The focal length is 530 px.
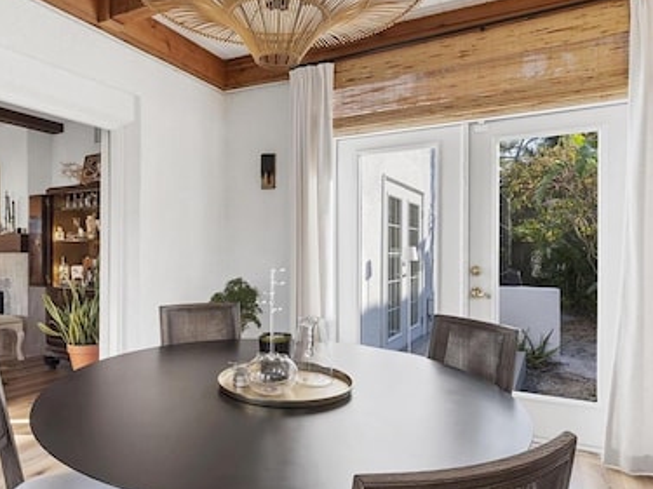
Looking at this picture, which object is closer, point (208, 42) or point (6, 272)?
point (208, 42)

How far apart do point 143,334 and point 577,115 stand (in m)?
2.91

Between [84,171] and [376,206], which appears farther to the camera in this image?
[84,171]

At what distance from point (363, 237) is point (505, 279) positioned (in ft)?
3.21

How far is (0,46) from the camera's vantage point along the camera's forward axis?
7.79ft

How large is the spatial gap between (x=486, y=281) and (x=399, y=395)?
189cm

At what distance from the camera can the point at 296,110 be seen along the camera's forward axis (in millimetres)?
3682

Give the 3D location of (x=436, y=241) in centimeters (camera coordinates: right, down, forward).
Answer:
(67, -2, 343)

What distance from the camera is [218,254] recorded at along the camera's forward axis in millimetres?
4077

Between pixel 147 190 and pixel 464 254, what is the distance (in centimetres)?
207

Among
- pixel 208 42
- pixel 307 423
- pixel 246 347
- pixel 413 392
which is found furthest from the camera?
pixel 208 42

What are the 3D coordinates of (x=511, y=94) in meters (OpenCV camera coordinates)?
(1.03, -0.86, 3.14)

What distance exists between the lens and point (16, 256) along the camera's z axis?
5.41 meters

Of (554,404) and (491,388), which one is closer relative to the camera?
(491,388)

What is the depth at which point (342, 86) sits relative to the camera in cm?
362

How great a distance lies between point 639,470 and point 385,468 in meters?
2.39

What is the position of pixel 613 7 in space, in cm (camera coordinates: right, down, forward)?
(147, -123, 293)

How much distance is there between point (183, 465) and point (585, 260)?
108 inches

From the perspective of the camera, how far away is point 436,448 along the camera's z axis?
1.22m

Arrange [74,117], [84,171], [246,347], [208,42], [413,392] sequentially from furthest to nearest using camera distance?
[84,171] > [208,42] > [74,117] > [246,347] > [413,392]

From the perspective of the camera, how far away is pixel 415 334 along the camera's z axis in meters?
3.65

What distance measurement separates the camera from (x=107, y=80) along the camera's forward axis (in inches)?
119

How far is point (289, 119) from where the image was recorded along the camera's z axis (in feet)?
12.6
